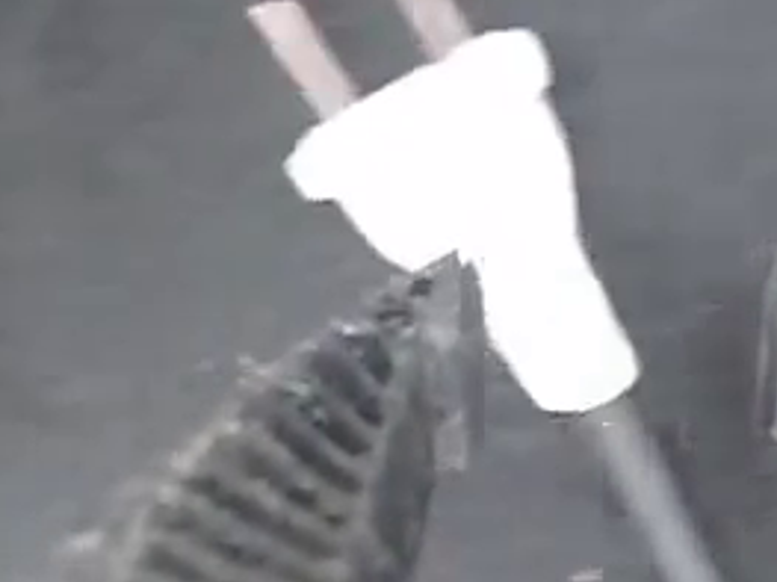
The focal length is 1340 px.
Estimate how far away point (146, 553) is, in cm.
8.8
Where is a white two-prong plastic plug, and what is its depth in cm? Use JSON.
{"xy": [447, 161], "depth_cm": 13.4}
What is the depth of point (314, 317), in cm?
14.2
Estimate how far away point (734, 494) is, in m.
0.151
